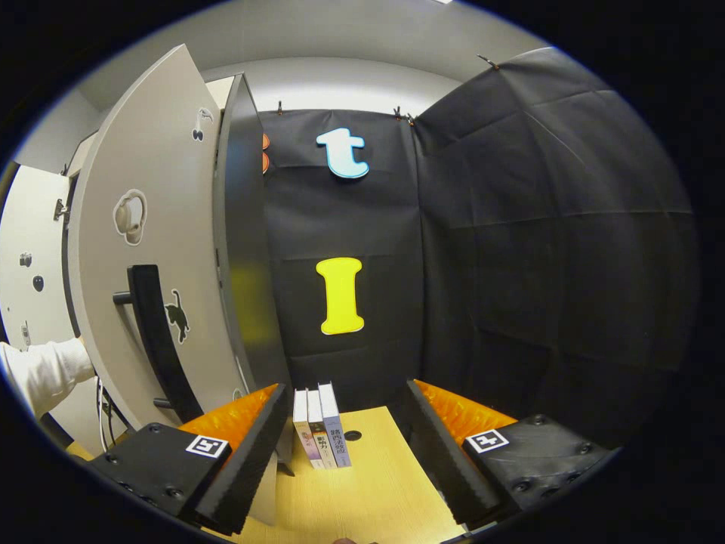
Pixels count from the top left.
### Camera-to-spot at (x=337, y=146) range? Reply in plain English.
In camera coordinates, the spot at (x=337, y=146) has a depth of 90.2 centimeters.

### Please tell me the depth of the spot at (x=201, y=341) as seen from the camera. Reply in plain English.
The spot at (x=201, y=341) appears at a camera distance of 23.2 centimeters.

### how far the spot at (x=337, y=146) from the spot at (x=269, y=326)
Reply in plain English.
From the spot at (x=337, y=146) to the spot at (x=269, y=326) it is 84.9 centimeters.

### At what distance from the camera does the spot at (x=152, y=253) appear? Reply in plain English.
The range from the camera to the spot at (x=152, y=253) is 15.9 centimeters.

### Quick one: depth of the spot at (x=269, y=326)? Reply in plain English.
The distance from the camera to the spot at (x=269, y=326) is 54.1 centimeters.

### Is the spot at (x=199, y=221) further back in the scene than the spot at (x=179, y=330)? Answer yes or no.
yes

